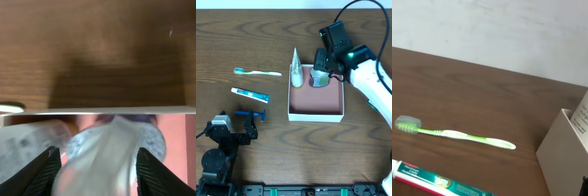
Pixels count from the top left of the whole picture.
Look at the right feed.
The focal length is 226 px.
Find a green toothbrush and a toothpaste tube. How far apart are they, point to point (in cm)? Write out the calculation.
Green toothbrush: at (452, 134), depth ≈ 34.8 cm
Toothpaste tube: at (439, 186), depth ≈ 25.7 cm
Gap in the image plane ≈ 5.2 cm
Depth gap = 34.8 - 25.7 = 9.1 cm
Total distance = √(gap in the image plane² + depth gap²) = √(5.2² + 9.1²) = 10.5 cm
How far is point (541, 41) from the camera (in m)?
0.578
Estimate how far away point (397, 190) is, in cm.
25.6
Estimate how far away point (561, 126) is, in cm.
30.0
